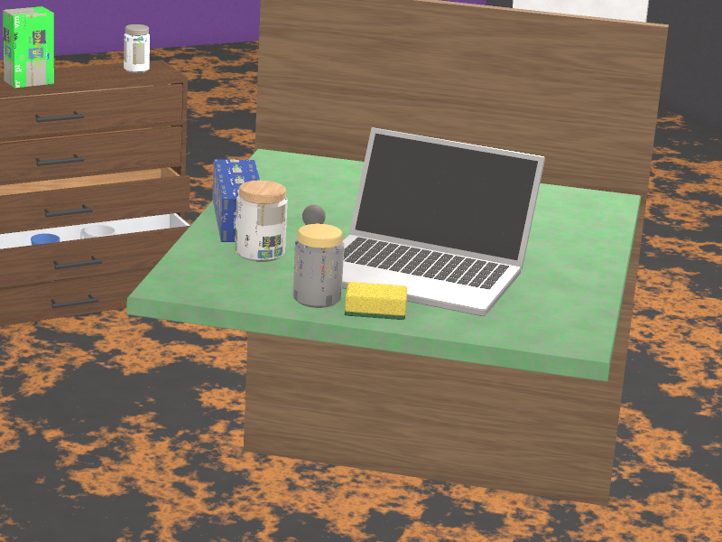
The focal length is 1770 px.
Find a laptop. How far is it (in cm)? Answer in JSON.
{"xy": [441, 219], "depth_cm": 291.8}
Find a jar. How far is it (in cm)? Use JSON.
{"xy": [261, 220], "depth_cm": 282.4}
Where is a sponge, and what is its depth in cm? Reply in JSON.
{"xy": [375, 301], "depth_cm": 266.3}
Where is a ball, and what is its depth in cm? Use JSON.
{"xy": [313, 215], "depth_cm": 299.0}
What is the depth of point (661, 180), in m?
5.465
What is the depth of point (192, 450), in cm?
365.5
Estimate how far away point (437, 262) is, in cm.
286.6
